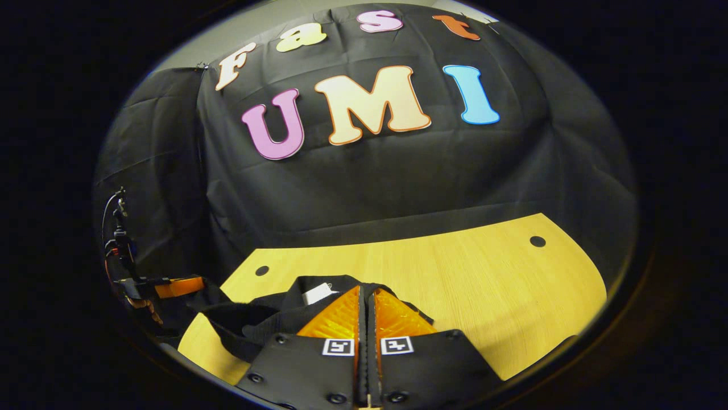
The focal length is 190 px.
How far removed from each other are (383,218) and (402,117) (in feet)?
1.37

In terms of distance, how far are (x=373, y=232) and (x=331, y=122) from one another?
490 millimetres

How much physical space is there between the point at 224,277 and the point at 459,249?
1005 mm

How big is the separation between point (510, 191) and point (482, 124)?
335mm

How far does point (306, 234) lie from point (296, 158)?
1.175ft

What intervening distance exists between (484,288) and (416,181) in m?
0.46

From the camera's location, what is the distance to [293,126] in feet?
1.83

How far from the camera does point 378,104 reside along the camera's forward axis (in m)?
0.49

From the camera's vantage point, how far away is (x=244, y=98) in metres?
0.49

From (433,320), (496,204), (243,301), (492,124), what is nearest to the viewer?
(433,320)

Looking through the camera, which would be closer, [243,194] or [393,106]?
[393,106]

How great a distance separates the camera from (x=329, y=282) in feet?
1.34

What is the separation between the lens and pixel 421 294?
13.05 inches

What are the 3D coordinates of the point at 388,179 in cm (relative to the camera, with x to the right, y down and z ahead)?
(9.7, -17.1, 62.9)

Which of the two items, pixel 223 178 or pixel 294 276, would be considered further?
pixel 223 178

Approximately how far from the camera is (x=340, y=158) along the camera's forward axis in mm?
606

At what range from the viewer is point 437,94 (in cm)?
44.7

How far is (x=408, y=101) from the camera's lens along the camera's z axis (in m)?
0.48

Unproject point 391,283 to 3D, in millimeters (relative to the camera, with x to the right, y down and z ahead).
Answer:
(68, 148, 380)

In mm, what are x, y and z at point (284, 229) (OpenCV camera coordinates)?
(-336, 30, 781)

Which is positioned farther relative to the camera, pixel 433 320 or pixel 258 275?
pixel 258 275

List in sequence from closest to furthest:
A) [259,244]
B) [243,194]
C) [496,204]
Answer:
[496,204], [243,194], [259,244]

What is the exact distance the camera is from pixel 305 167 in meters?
0.64
